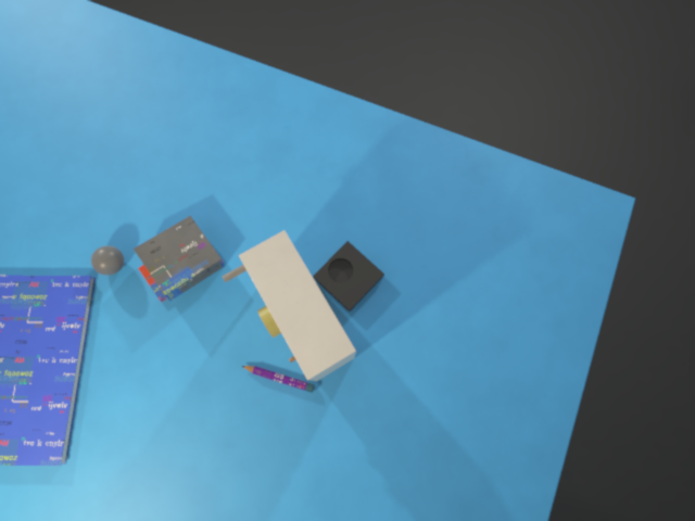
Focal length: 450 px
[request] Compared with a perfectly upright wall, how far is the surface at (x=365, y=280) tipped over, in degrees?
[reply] Roughly 90°.
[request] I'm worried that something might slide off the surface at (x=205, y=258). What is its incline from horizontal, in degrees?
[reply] Roughly 8°.
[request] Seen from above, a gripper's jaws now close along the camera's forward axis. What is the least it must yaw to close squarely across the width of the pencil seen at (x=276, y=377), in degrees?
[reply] Roughly 17°.
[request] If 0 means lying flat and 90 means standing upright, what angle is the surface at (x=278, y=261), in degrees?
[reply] Roughly 0°.
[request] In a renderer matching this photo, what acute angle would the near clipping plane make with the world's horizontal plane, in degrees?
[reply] Roughly 15°.
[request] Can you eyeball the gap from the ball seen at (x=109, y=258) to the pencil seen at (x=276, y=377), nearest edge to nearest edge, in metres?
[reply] Roughly 0.211m.
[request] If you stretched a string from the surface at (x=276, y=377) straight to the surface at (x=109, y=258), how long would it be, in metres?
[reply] Roughly 0.268m.
